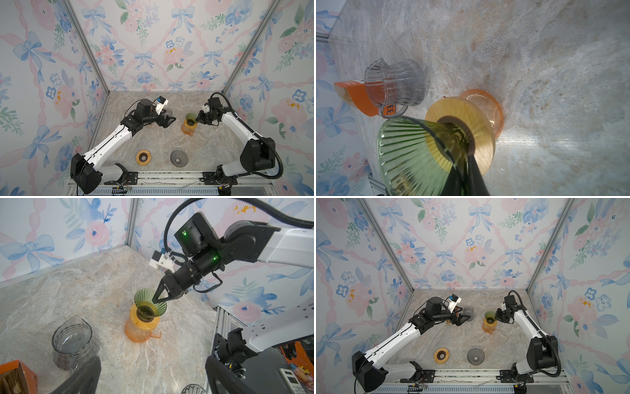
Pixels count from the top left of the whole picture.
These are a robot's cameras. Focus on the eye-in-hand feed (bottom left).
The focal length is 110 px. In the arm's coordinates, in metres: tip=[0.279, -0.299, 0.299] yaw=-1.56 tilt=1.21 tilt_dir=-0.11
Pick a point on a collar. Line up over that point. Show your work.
Collar: pixel (149, 325)
Going straight down, the gripper lands at: (120, 390)
Error right in the image ≈ 0.050 m
Error up in the image ≈ 0.141 m
Image right, in the arm's axes = (cos(yaw), sin(yaw)) = (cos(-1.56), sin(-1.56)) = (0.011, -1.000)
Image up, in the arm's axes = (-sin(yaw), cos(yaw)) = (1.000, 0.011)
Move = error right × image right + error up × image up = 0.050 × (0.011, -1.000) + 0.141 × (1.000, 0.011) = (0.142, -0.048) m
Target = tip + move = (0.279, -0.299) + (0.142, -0.048) = (0.421, -0.347) m
Length of the move = √(0.142² + (-0.048)²) = 0.150 m
Lined up already (within 0.02 m)? 0.150 ≥ 0.02, so no
